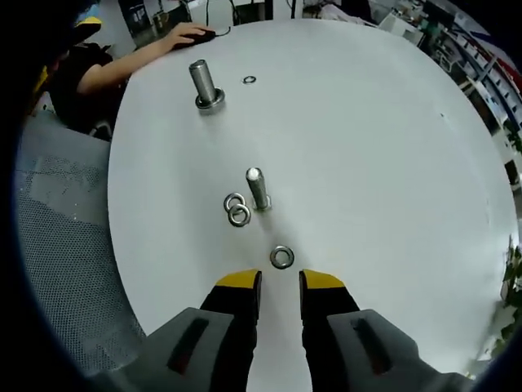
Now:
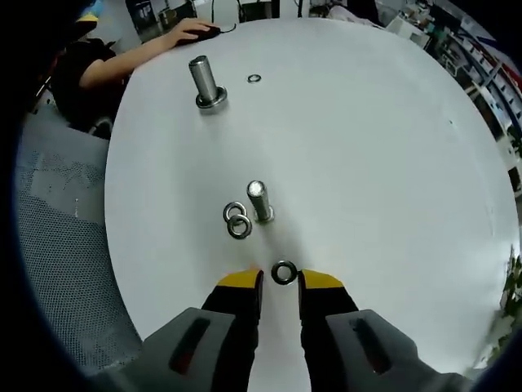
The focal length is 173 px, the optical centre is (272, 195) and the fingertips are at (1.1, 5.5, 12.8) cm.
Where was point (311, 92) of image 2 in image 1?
[303, 91]
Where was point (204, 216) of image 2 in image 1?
[203, 210]
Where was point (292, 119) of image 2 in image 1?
[286, 117]
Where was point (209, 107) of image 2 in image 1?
[208, 107]
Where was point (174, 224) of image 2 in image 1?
[176, 217]
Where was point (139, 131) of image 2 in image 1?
[140, 132]
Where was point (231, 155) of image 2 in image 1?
[229, 152]
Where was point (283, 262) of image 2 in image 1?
[281, 248]
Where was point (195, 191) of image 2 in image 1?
[196, 186]
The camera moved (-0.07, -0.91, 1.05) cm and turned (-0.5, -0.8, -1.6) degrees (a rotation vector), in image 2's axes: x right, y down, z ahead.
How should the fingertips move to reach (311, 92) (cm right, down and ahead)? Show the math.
In image 1: (303, 91)
Lens distortion: too large to triangulate
Depth ≈ 17.9 cm
Right of the camera ≈ 4.6 cm
Down from the camera ≈ -12.4 cm
From the fingertips = (right, down, depth) - fingertips = (4.6, -12.4, 17.9) - (1.1, 5.5, 12.8) = (3.5, -17.9, 5.1) cm
Between the fingers? no
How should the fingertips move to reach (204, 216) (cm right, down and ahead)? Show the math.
In image 1: (203, 210)
Lens distortion: small
With the camera's turn undone = (203, 210) rotated by (0.5, 0.8, 1.6) degrees = (205, 207)
Shift in y = 207 - 216 = -9 px, too small to triangulate
Depth ≈ 13.8 cm
Right of the camera ≈ -5.8 cm
Down from the camera ≈ 1.8 cm
From the fingertips = (right, down, depth) - fingertips = (-5.8, 1.8, 13.8) - (1.1, 5.5, 12.8) = (-6.9, -3.7, 1.0) cm
Between the fingers? no
